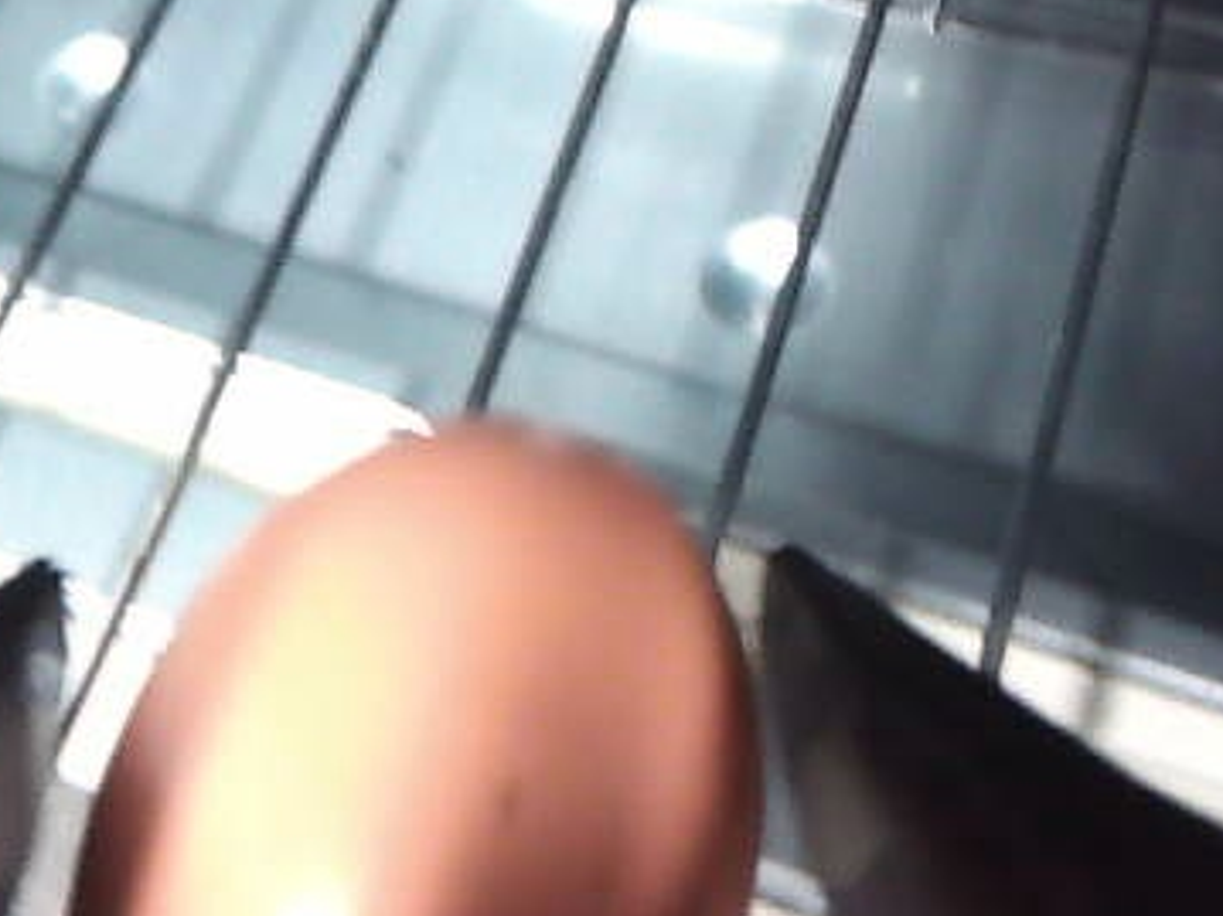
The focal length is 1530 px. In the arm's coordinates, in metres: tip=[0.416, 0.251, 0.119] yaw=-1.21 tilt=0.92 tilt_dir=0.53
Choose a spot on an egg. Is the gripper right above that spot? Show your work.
Egg: at (424, 764)
Where the gripper would land: (424, 601)
Gap right in the image: about 0.003 m
Gap up in the image: about -0.016 m
Image right, in the arm's axes = (cos(yaw), sin(yaw)) = (cos(-1.21), sin(-1.21)) = (0.353, -0.936)
Image up, in the arm's axes = (-sin(yaw), cos(yaw)) = (0.936, 0.353)
Move = gap right * image right + gap up * image up = 0.003 * (0.353, -0.936) + (-0.016) * (0.936, 0.353) = (-0.014, -0.008) m
New position = tip + move = (0.416, 0.251) + (-0.014, -0.008) = (0.402, 0.243) m
Distance to move = sqrt((-0.014)^2 + (-0.008)^2) = 0.016 m
Lined up (within 0.02 m)? 0.016 < 0.02, so yes
